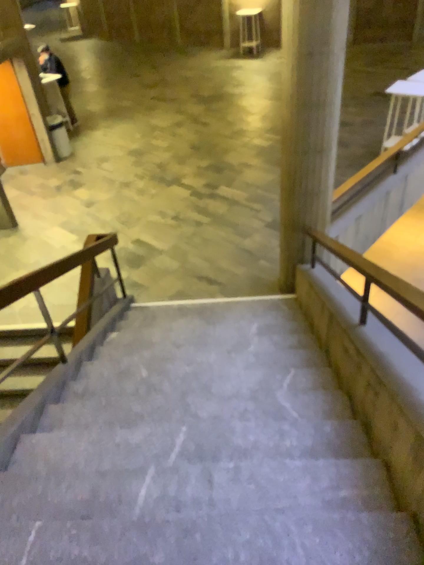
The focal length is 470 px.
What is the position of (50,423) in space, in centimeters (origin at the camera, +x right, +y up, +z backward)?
(-97, -89, -281)

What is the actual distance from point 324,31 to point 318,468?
10.6 ft

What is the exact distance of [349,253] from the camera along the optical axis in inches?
119

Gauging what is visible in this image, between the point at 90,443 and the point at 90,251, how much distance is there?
171cm

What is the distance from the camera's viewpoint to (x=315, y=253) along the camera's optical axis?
178 inches

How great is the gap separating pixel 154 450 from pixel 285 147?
3.07 metres

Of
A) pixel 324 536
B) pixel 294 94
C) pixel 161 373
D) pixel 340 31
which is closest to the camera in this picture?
pixel 324 536

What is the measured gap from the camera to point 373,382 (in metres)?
2.25

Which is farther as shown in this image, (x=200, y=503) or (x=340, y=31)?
(x=340, y=31)

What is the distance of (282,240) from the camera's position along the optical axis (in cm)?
489

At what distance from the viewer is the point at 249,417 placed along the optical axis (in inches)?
108

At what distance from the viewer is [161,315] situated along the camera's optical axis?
4.90 meters

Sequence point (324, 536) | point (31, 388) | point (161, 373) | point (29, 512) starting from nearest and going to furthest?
point (324, 536) → point (29, 512) → point (31, 388) → point (161, 373)

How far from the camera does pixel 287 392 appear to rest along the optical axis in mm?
2979

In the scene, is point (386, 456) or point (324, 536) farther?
point (386, 456)

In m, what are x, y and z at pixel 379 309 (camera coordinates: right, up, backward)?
(0.91, -0.18, -2.52)

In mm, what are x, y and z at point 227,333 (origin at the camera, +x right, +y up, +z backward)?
(149, -516, -4223)

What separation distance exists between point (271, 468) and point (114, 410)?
113 centimetres

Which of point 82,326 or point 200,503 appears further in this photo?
point 82,326

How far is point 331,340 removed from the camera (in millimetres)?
3256

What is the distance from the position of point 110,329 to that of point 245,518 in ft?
9.28

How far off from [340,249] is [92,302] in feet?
8.84

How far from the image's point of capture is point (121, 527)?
6.28 ft
